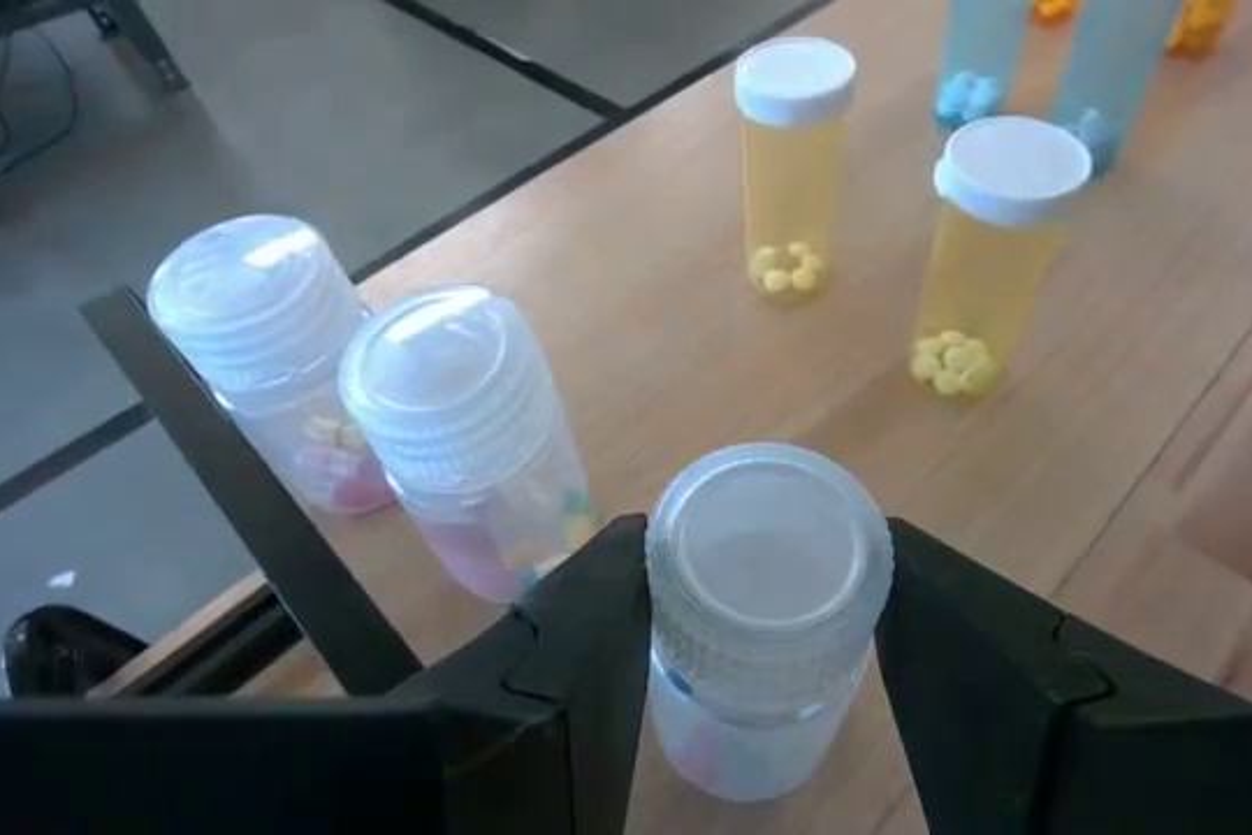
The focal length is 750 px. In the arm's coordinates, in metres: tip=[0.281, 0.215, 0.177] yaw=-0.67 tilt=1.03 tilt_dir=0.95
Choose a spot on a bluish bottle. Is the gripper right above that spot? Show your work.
Bluish bottle: at (1125, 61)
Spot straight below the gripper: (774, 554)
Error right in the picture: about 0.107 m
Error up in the picture: about 0.156 m
Picture right, in the arm's axes = (cos(yaw), sin(yaw)) = (cos(-0.67), sin(-0.67)) = (0.784, -0.621)
Picture up, in the arm's axes = (-sin(yaw), cos(yaw)) = (0.621, 0.784)
Move = error right * picture right + error up * picture up = 0.107 * (0.784, -0.621) + 0.156 * (0.621, 0.784) = (0.181, 0.056) m
New position = tip + move = (0.281, 0.215) + (0.181, 0.056) = (0.462, 0.271) m
Distance to move = sqrt(0.181^2 + 0.056^2) = 0.189 m
Lined up (within 0.02 m)? 0.189 >= 0.02, so no
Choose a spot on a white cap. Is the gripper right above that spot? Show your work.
White cap: at (1012, 172)
Spot straight below the gripper: (774, 554)
Error right in the picture: about 0.048 m
Error up in the picture: about 0.068 m
Picture right, in the arm's axes = (cos(yaw), sin(yaw)) = (cos(-0.67), sin(-0.67)) = (0.784, -0.621)
Picture up, in the arm's axes = (-sin(yaw), cos(yaw)) = (0.621, 0.784)
Move = error right * picture right + error up * picture up = 0.048 * (0.784, -0.621) + 0.068 * (0.621, 0.784) = (0.080, 0.024) m
New position = tip + move = (0.281, 0.215) + (0.080, 0.024) = (0.361, 0.239) m
Distance to move = sqrt(0.080^2 + 0.024^2) = 0.084 m
Lined up (within 0.02 m)? 0.084 >= 0.02, so no
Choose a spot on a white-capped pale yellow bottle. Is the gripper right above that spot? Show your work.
White-capped pale yellow bottle: at (796, 70)
Spot straight below the gripper: (774, 554)
Error right in the picture: about 0.011 m
Error up in the picture: about 0.110 m
Picture right, in the arm's axes = (cos(yaw), sin(yaw)) = (cos(-0.67), sin(-0.67)) = (0.784, -0.621)
Picture up, in the arm's axes = (-sin(yaw), cos(yaw)) = (0.621, 0.784)
Move = error right * picture right + error up * picture up = 0.011 * (0.784, -0.621) + 0.110 * (0.621, 0.784) = (0.077, 0.079) m
New position = tip + move = (0.281, 0.215) + (0.077, 0.079) = (0.358, 0.294) m
Distance to move = sqrt(0.077^2 + 0.079^2) = 0.110 m
Lined up (within 0.02 m)? 0.110 >= 0.02, so no
